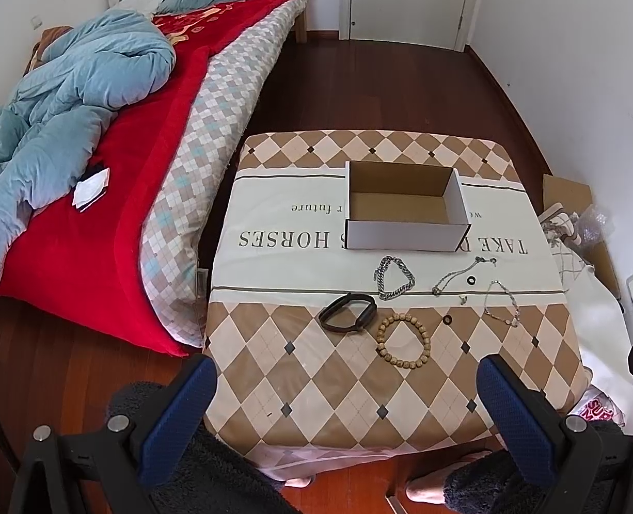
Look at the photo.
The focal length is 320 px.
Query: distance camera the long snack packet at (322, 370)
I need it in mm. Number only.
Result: not found
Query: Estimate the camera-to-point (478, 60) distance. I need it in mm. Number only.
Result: 1654
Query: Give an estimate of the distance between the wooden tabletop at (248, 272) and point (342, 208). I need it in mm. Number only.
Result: not found
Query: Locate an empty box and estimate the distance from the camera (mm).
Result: (405, 207), 513 mm
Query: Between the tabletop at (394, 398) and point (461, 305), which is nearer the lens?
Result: tabletop at (394, 398)
